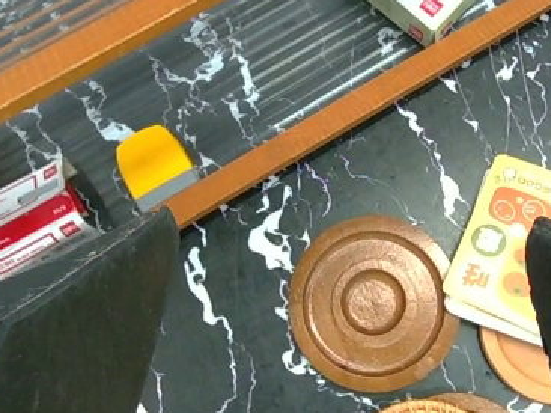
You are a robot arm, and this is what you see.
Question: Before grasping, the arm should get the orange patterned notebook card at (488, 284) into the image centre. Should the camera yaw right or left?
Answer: Right.

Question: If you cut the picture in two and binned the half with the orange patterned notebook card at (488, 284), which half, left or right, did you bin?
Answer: Right.

